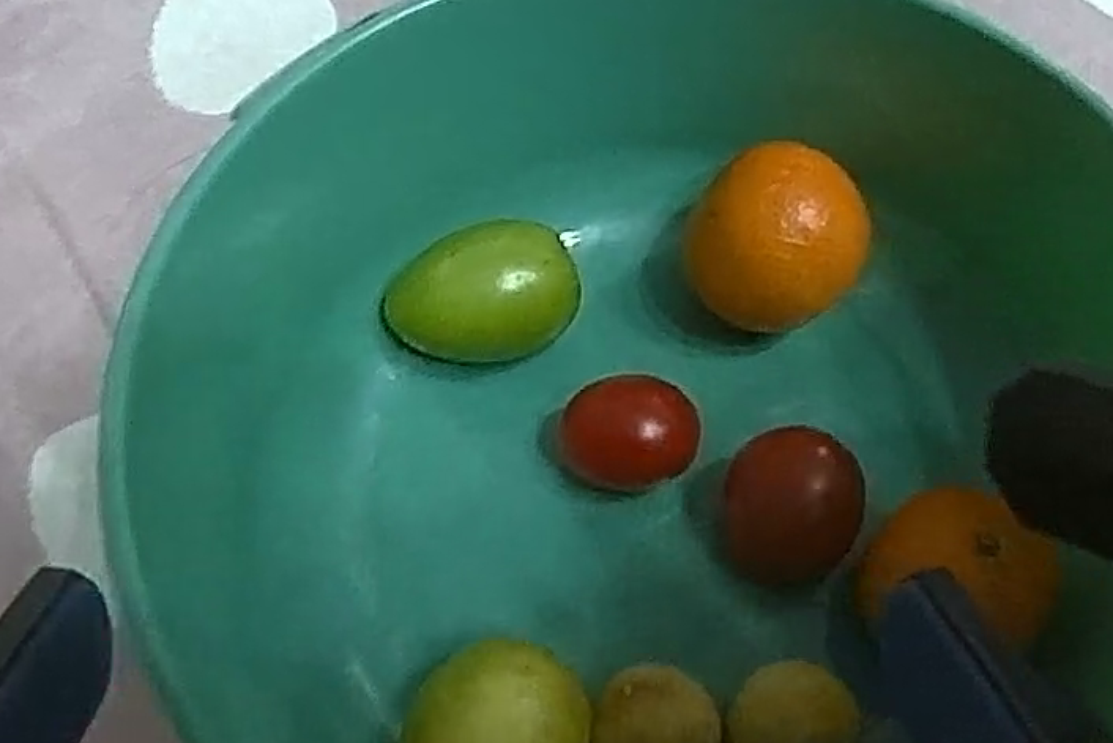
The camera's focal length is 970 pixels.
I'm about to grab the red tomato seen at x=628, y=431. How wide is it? Roughly 3.3 centimeters
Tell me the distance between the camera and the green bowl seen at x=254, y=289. Roughly 19.0 centimeters
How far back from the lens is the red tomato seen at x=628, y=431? Roughly 20.2 centimeters
